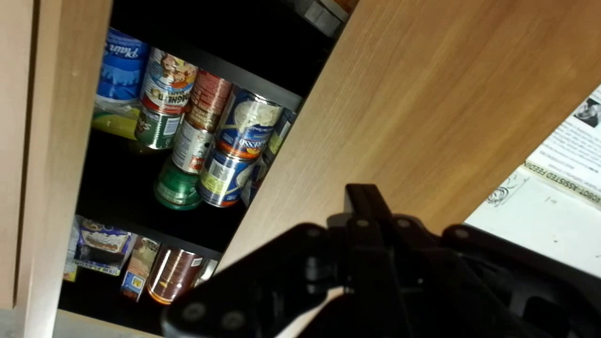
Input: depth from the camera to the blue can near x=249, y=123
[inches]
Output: 19.3 inches.
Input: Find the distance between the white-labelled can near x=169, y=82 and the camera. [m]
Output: 0.501 meters.
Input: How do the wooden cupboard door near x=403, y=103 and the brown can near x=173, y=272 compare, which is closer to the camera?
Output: The wooden cupboard door.
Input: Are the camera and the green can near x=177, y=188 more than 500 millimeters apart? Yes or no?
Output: Yes.
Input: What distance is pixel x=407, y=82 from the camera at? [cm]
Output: 43.3 centimeters.
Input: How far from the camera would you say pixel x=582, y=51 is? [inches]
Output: 16.1 inches.
